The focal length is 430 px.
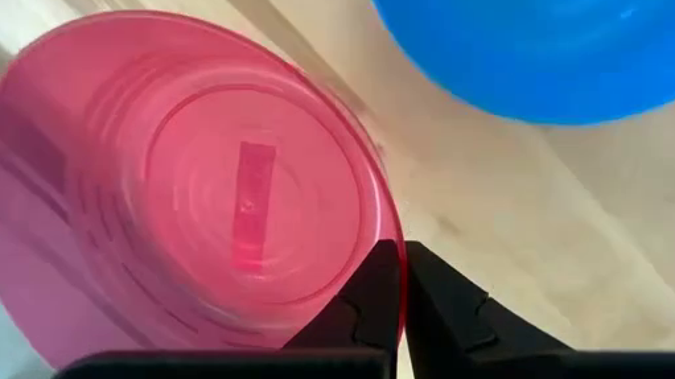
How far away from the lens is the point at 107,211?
0.485 feet

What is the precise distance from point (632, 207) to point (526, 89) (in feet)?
0.29

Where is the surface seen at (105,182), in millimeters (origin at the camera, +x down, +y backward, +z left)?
(-2, -145, 75)

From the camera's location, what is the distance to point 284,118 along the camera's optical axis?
0.14 m

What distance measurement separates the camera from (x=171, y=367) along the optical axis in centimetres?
3.6

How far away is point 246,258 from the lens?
15.0cm

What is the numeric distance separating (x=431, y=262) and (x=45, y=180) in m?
0.12

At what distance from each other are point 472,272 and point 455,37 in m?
0.12

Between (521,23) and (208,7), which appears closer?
(521,23)

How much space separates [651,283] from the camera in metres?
0.19

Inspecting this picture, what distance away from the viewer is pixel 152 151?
0.14 meters

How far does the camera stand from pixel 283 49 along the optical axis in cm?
20.7

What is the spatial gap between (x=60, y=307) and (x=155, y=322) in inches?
1.11

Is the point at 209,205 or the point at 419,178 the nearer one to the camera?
the point at 209,205

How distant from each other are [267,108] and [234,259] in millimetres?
54

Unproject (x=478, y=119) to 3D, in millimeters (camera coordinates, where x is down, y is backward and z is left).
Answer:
(-31, -187, -63)

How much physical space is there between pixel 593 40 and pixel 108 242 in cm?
18.2

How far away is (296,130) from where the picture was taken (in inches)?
5.32

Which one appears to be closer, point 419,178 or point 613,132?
point 613,132

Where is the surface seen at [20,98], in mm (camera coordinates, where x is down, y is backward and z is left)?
(-26, -126, 89)

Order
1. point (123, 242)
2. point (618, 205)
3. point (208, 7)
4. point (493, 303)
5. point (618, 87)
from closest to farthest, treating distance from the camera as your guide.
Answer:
point (493, 303)
point (618, 87)
point (123, 242)
point (618, 205)
point (208, 7)

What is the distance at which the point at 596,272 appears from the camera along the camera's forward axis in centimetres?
19.4

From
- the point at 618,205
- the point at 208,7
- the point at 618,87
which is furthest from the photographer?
the point at 208,7
